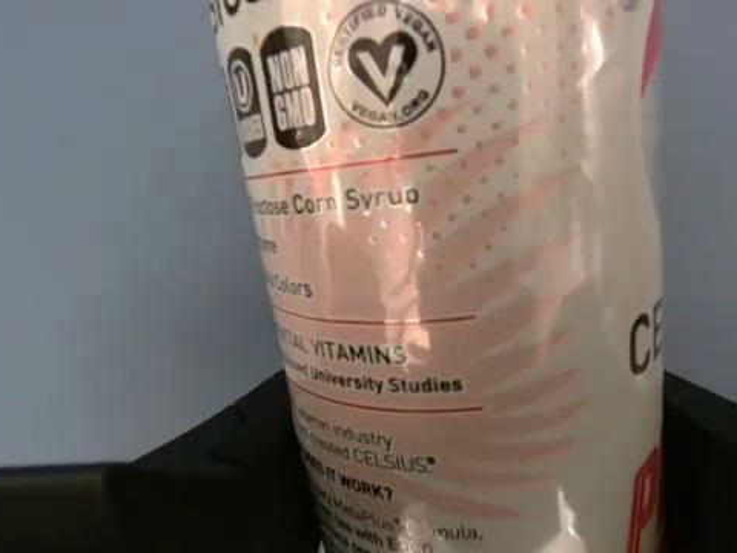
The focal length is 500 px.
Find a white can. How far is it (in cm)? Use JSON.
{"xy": [439, 114], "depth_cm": 6.0}
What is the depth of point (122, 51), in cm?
10.2
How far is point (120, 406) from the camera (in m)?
0.12
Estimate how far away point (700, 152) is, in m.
0.12
